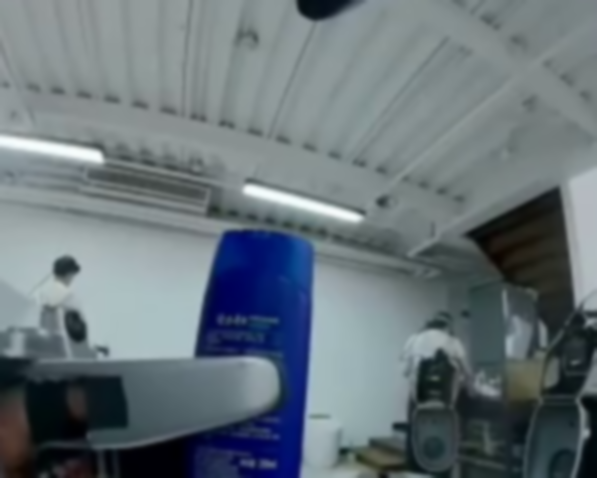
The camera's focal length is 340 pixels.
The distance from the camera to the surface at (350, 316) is 4.36 m.
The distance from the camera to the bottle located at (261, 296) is 0.16 m.
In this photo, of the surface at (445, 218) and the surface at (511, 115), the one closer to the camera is the surface at (511, 115).
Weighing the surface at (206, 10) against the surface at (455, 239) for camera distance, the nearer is the surface at (206, 10).
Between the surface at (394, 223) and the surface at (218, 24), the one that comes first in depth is the surface at (218, 24).
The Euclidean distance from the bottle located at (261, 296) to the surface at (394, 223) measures 3.90 m.
